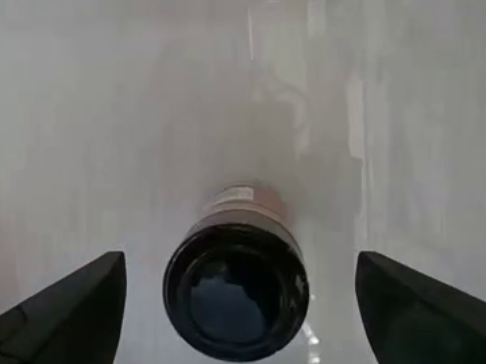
In the pointing direction, the distance still to close between the jaws and the spice jar at column 236, row 294 is 14mm.
For the jaws to point directly at the spice jar at column 236, row 294, the camera frame direction is down.
Taken left-right from the claw, the spice jar at column 236, row 294 is located 1mm to the left.
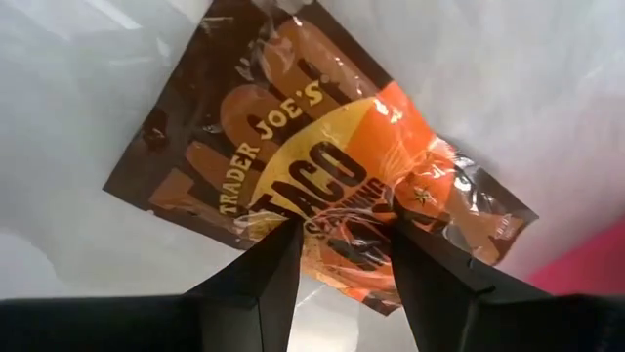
For the jaws to point directly at the orange-brown spice packet at column 322, row 156, the camera frame direction is up.
Taken left-right from the claw, the orange-brown spice packet at column 322, row 156 is located 9mm to the left.
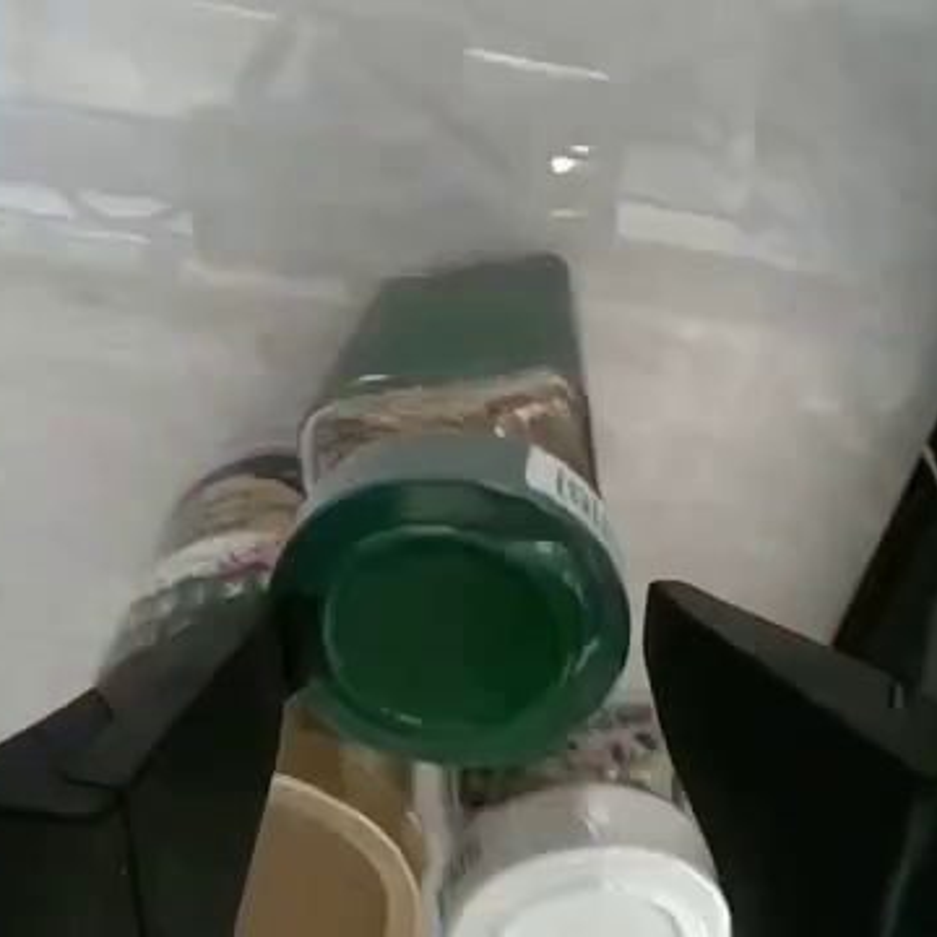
Taken left-right from the claw, the green-lidded jar at column 454, row 612 is located 4mm to the left.
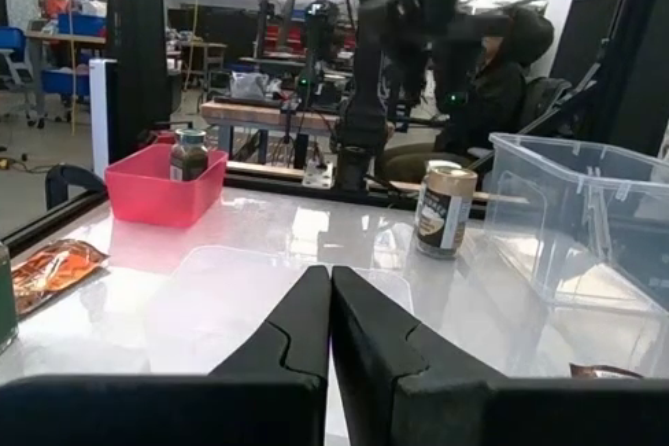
Taken left-right from the claw, the orange packet is located 246mm to the left.
